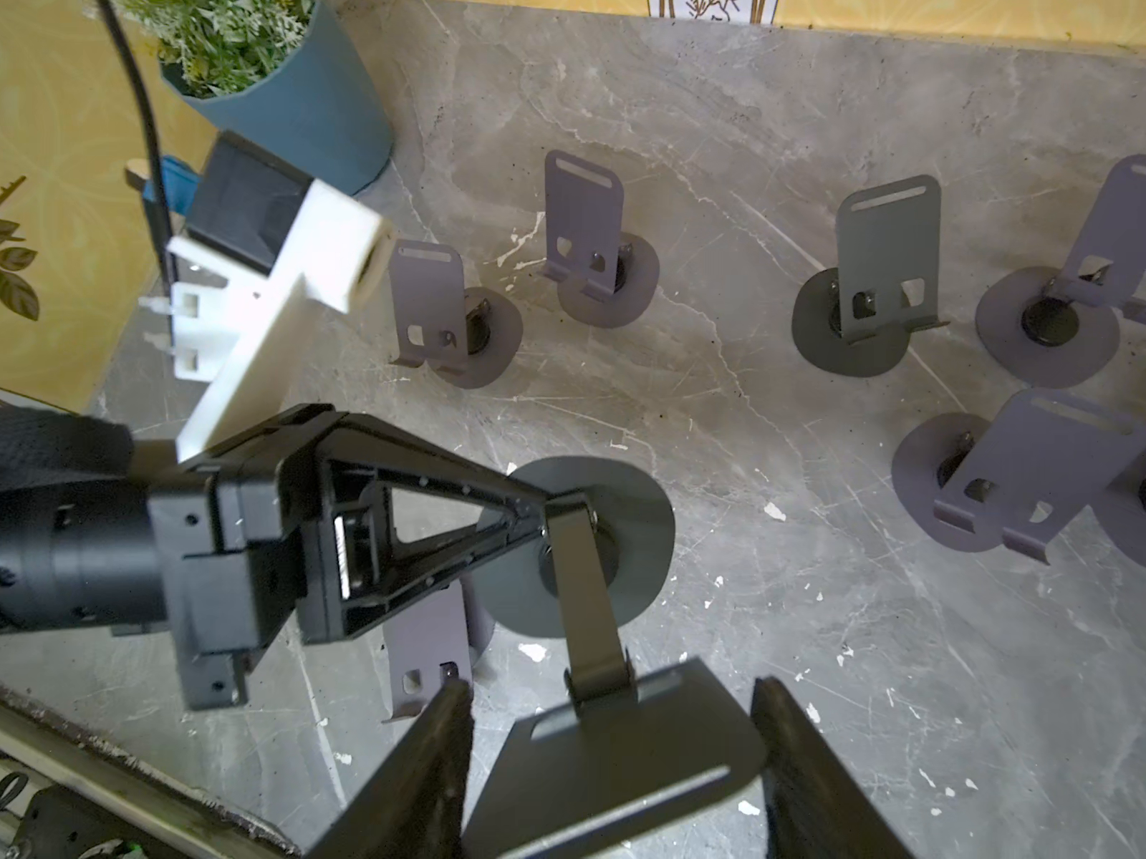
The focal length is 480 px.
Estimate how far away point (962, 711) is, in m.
0.295
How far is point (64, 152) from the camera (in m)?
0.450
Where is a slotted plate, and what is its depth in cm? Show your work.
Pixel: (1057, 445)
Opposite edges: (987, 430), (1085, 504)
Size in pixels = sqrt((1085 - 987)^2 + (504 - 430)^2) = 123 px
True size: about 6.3 cm
Depth = focal length * true size / size in pixels = 480 * 6.3 / 123 = 24.6 cm
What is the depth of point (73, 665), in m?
0.397
